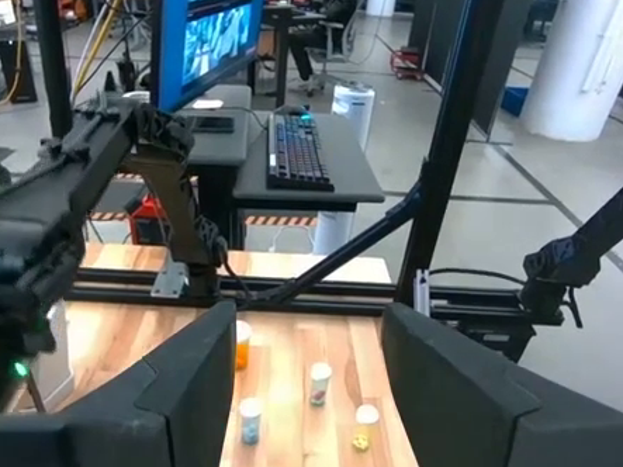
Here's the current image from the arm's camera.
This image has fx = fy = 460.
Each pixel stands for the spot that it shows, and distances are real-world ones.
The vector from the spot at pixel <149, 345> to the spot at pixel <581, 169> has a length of 3787 mm.
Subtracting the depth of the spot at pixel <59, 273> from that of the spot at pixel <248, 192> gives 747 mm.
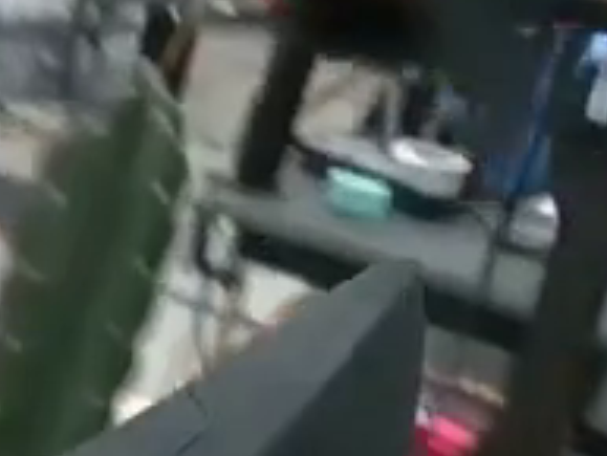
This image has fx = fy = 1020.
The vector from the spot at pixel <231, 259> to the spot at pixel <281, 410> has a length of 977 mm.
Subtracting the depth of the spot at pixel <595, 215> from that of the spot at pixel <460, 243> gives 497 mm.
